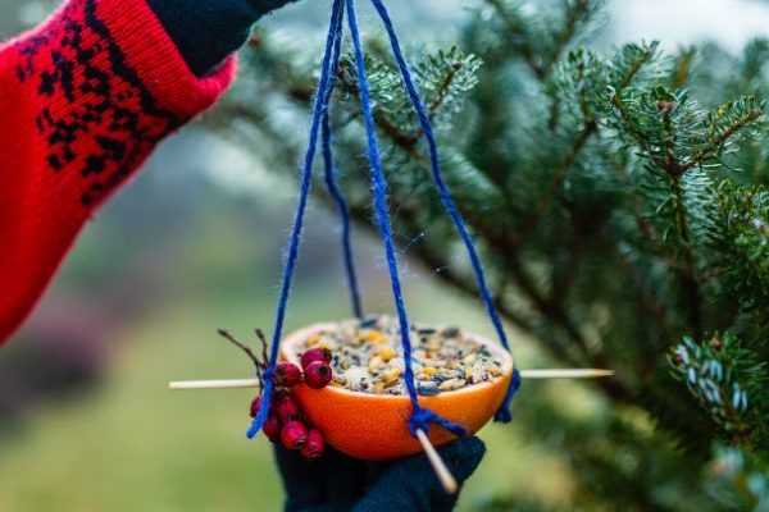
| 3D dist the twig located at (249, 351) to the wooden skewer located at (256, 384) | 0.9 in. |
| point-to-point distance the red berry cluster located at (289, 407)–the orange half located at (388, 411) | 1.7 in. |
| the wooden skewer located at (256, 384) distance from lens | 18.9 in. |
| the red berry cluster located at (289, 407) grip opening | 1.2 in. |
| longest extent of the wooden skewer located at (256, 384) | 7.1 in. |
